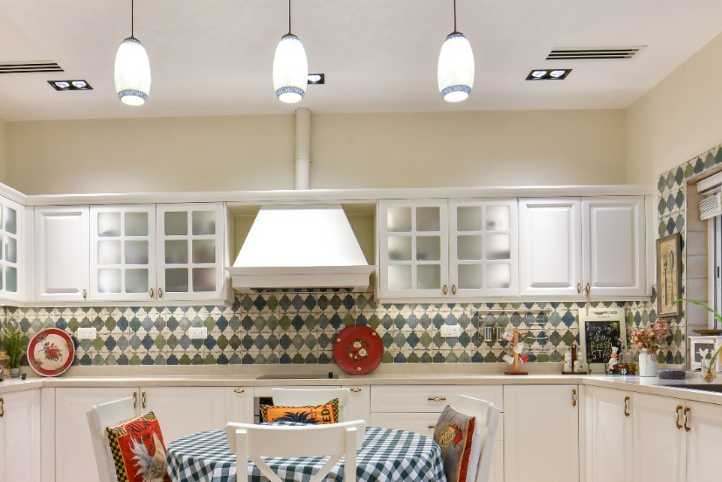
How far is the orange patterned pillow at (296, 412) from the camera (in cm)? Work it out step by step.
Edge pixels: (261, 418), (340, 411)
Physical size ≈ 35.6 cm
Size in pixels = sqrt((340 - 261)^2 + (418 - 411)^2) = 79 px
Focal length ≈ 650 px
Distance = focal length * physical size / size in pixels = 650 * 35.6 / 79 = 292.9 cm
